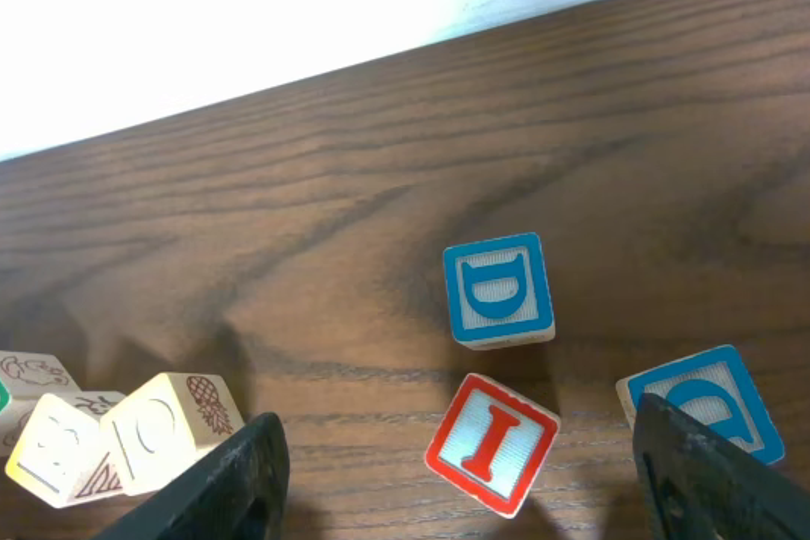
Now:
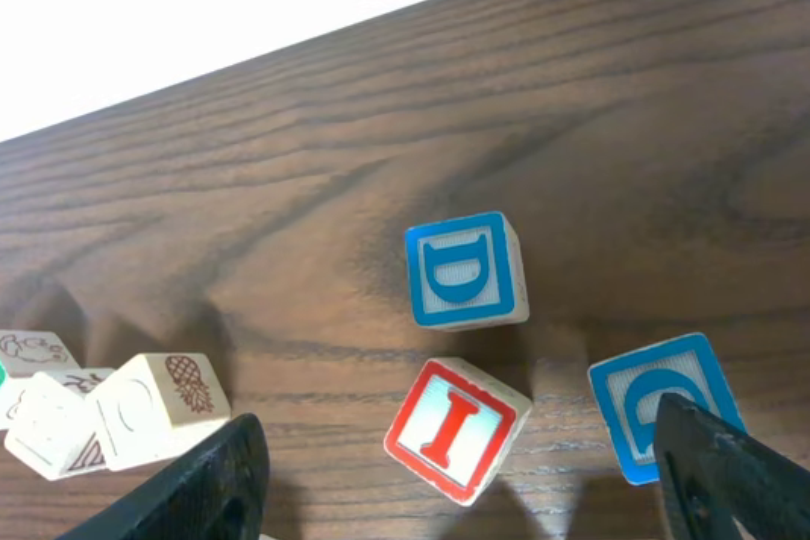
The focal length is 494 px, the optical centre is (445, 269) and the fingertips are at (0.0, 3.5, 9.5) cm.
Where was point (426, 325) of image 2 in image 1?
[465, 341]
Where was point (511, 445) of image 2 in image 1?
[546, 459]
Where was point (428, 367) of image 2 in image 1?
[468, 381]
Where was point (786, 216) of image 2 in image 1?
[793, 241]
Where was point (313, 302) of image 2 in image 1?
[337, 323]
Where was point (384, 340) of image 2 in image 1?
[410, 360]
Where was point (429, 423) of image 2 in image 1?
[470, 436]
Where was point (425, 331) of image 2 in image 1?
[453, 350]
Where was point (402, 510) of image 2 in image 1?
[430, 531]
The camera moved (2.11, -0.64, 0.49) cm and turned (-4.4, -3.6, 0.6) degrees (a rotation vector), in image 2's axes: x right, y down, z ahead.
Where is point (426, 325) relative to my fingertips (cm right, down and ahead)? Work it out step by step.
Same point in image 1: (465, 341)
Lens distortion: small
Corrected for the turn = (465, 341) rotated by (4.4, 3.6, -0.6) degrees = (496, 302)
Parallax in x = 496 - 426 = 70 px
Pixels from centre = 496 - 445 = 51 px
Depth = (focal length * move right - pixels from centre * move ahead) / parallax = (494 * 2.11 - 51 * 0.49) / 70 = (1042.34 - 24.99) / 70 = 1017.35 / 70 = 14.5 cm
Right of the camera = (x - centre x) * depth / focal length = (426 - 445) * 14.5 / 494 = -0.6 cm
Down from the camera = (y - centre y) * depth / focal length = (325 - 269) * 14.5 / 494 = 1.6 cm
From the fingertips = (right, down, depth) - fingertips = (-0.6, 1.6, 14.5) - (0.0, 3.5, 9.5) = (-0.6, -1.9, 5.0) cm
Would the fingertips close on that exact spot? no
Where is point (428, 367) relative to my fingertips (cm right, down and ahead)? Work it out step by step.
Same point in image 1: (468, 381)
Lens distortion: small
Corrected for the turn = (468, 381) rotated by (4.4, 3.6, -0.6) degrees = (500, 342)
Parallax in x = 500 - 428 = 72 px
Pixels from centre = 500 - 445 = 55 px
Depth = (focal length * move right - pixels from centre * move ahead) / parallax = (494 * 2.11 - 55 * 0.49) / 72 = (1042.34 - 26.95) / 72 = 1015.39 / 72 = 14.1 cm
Right of the camera = (x - centre x) * depth / focal length = (428 - 445) * 14.1 / 494 = -0.5 cm
Down from the camera = (y - centre y) * depth / focal length = (367 - 269) * 14.1 / 494 = 2.8 cm
From the fingertips = (right, down, depth) - fingertips = (-0.5, 2.8, 14.1) - (0.0, 3.5, 9.5) = (-0.5, -0.7, 4.6) cm
Would the fingertips close on that exact spot? no
